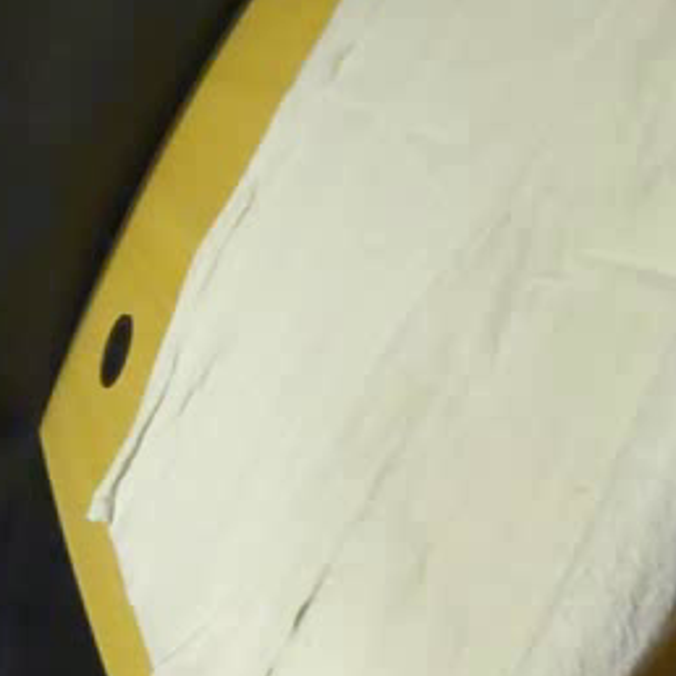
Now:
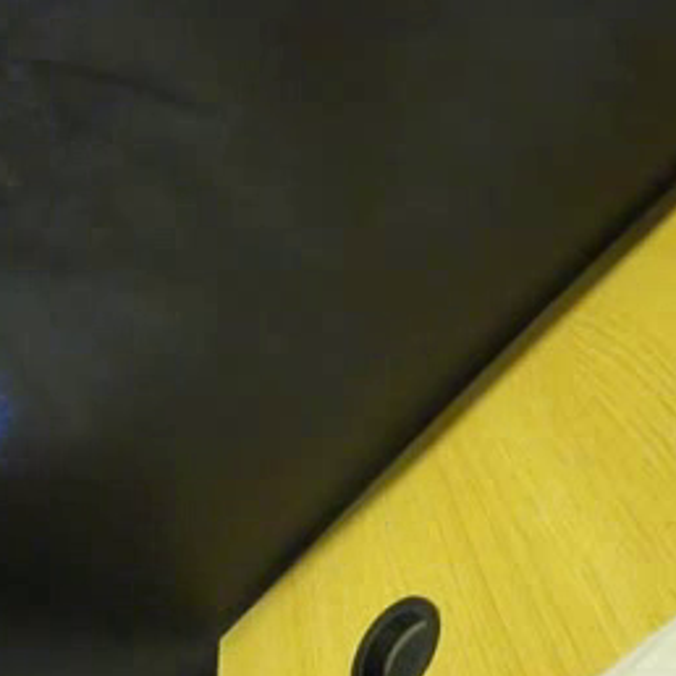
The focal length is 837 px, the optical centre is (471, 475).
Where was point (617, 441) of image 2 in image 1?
[186, 196]
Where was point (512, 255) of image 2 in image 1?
[119, 121]
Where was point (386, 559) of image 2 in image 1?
[107, 306]
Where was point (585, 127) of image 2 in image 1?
[137, 34]
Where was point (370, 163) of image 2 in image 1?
[17, 98]
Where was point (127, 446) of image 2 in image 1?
out of view
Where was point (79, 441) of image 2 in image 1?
out of view
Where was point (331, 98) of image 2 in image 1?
out of view
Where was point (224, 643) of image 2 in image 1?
[39, 420]
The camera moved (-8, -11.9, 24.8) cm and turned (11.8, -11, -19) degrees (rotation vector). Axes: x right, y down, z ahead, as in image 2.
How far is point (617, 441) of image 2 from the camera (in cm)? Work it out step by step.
Same point in image 1: (186, 196)
Lens distortion: too large to triangulate
Estimated depth ~ 30.9 cm
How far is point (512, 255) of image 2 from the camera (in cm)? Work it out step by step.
Same point in image 1: (119, 121)
Lens distortion: too large to triangulate
Estimated depth ~ 38.9 cm
